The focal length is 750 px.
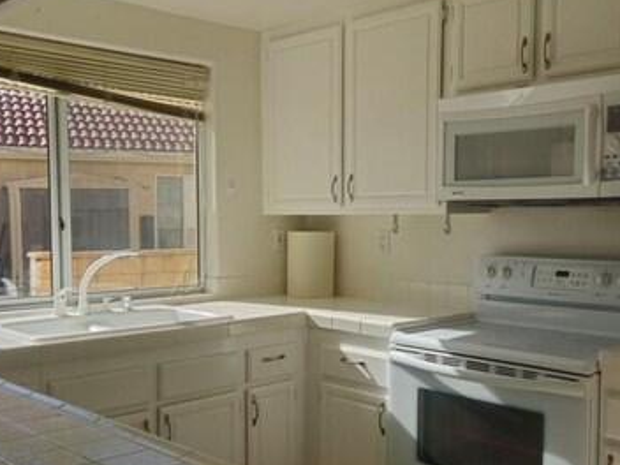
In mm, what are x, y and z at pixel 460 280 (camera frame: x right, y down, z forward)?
(641, 208, 3202)

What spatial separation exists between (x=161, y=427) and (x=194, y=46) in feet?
5.65

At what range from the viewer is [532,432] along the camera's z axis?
2325mm

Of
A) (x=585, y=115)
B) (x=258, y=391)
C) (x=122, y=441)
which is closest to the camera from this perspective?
(x=122, y=441)

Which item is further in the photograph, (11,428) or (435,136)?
(435,136)

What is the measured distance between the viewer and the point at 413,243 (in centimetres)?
338

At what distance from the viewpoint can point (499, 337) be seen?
2.60 metres

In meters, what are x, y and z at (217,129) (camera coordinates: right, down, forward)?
(-0.43, -0.48, 3.50)

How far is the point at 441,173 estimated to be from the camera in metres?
2.85

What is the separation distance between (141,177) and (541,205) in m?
1.70

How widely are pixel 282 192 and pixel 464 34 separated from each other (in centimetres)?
115

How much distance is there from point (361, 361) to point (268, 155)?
1227 millimetres

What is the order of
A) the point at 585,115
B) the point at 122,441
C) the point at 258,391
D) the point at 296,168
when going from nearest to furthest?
1. the point at 122,441
2. the point at 585,115
3. the point at 258,391
4. the point at 296,168

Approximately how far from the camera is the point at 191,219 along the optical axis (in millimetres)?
3522

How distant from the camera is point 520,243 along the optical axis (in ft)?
9.83

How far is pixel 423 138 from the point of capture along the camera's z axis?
9.85ft

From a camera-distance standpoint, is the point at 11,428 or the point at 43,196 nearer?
the point at 11,428

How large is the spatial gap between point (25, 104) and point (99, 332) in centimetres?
105

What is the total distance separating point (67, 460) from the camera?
1006 millimetres

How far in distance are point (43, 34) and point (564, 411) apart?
230 cm

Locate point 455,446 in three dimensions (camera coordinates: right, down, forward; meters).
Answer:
(0.49, 0.73, 2.52)

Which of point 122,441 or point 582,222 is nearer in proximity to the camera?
point 122,441

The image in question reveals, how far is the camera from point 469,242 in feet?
10.4
